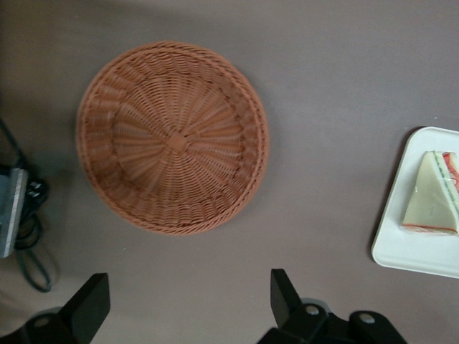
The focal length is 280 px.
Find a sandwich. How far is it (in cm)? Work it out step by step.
Position in the image: (432, 211)
Endpoints: (430, 232), (434, 151)
Size in the image = √((434 − 430)² + (232 − 151)²) = 81 px
True size ≈ 13.9 cm
Distance from the camera = focal length × true size / size in the image = 280 × 13.9 / 81 = 48.0 cm
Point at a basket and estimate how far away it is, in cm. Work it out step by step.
Position in the image: (173, 127)
Endpoints: (119, 57), (227, 219)
Size in the image = √((227 − 119)² + (219 − 57)²) = 195 px
True size ≈ 29.0 cm
Distance from the camera = focal length × true size / size in the image = 280 × 29.0 / 195 = 41.6 cm
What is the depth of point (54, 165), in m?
0.49
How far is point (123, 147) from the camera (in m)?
0.47
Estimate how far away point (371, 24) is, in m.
0.43
